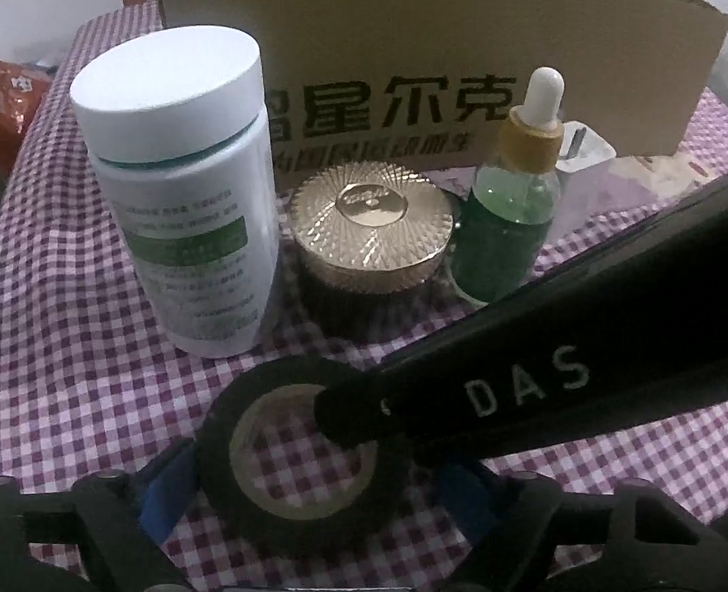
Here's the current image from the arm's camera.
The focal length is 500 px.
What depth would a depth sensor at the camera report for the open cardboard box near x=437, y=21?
about 18.5 cm

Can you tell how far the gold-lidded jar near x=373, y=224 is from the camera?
about 16.3 cm

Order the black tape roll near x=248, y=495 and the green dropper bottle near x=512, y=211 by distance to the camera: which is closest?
the black tape roll

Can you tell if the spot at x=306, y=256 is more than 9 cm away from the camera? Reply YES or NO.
YES

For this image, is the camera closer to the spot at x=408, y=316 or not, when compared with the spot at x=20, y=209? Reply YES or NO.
YES

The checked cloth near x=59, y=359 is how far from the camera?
about 17.0 cm

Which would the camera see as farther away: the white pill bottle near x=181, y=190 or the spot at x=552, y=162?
the spot at x=552, y=162

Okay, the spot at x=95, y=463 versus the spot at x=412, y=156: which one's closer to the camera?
the spot at x=95, y=463

